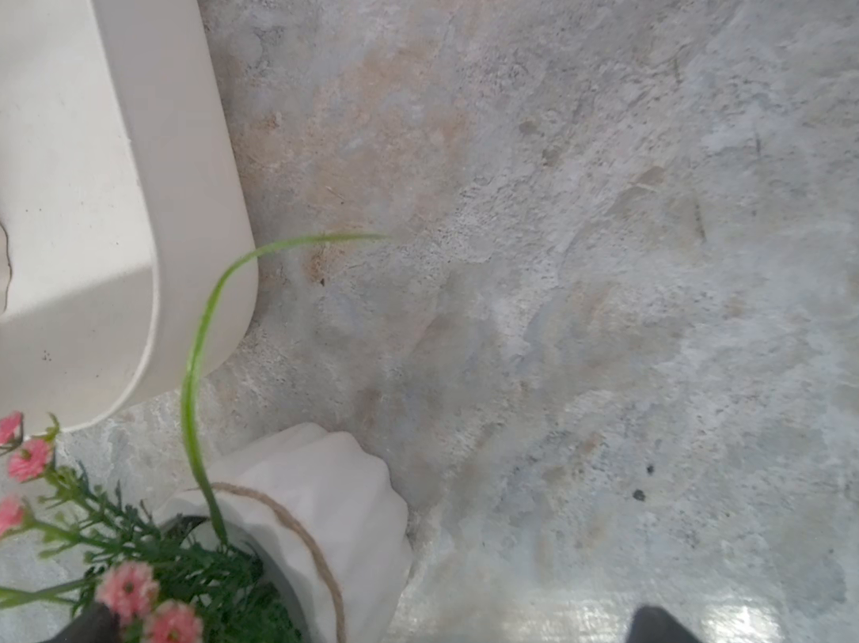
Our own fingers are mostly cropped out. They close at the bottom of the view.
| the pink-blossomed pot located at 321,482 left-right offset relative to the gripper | 2.3 centimeters to the left |
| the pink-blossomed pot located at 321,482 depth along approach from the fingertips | 8.7 centimeters |
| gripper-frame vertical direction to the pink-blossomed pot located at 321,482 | down |
